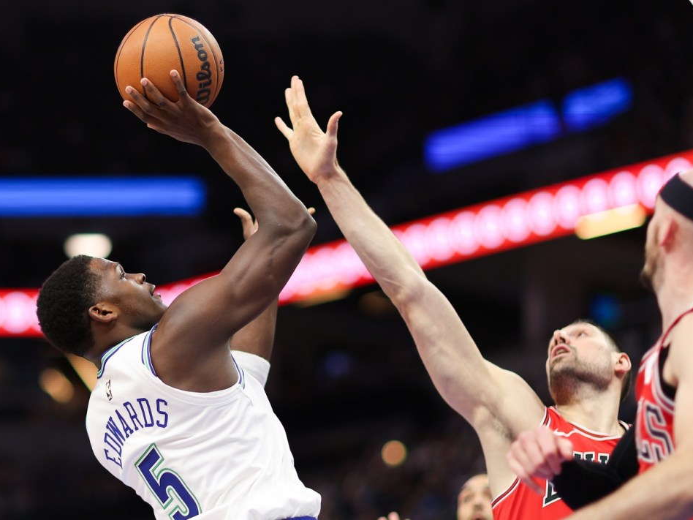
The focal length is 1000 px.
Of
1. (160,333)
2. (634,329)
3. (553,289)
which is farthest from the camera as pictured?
(553,289)

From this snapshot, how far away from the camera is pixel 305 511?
3.41 metres

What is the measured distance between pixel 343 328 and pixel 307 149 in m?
20.1

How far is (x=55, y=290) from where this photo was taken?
3.60 metres

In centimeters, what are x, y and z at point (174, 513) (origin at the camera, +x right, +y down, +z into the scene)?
(-59, 87, 346)

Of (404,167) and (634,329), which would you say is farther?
(404,167)

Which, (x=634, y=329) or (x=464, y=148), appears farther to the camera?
(x=464, y=148)

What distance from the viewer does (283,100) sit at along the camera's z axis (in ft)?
70.2

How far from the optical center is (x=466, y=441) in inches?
555

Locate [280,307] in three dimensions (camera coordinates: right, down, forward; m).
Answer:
(-1.48, 1.06, 22.39)

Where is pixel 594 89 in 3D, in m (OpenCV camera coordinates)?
(3.92, -2.69, 15.73)

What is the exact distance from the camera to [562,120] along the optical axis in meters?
15.6

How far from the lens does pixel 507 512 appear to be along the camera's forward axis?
142 inches

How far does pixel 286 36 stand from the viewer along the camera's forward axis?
2171 centimetres

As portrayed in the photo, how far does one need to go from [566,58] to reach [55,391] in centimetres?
1413

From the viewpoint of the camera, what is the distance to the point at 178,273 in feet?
71.9

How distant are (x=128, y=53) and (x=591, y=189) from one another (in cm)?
939

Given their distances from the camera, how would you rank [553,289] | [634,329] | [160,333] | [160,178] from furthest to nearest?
[160,178], [553,289], [634,329], [160,333]

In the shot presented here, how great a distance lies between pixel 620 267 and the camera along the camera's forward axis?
16.5 metres

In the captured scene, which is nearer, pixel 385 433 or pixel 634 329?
pixel 634 329

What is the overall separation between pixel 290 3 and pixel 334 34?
1.34m

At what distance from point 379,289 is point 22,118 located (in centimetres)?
854

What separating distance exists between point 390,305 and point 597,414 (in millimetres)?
18878
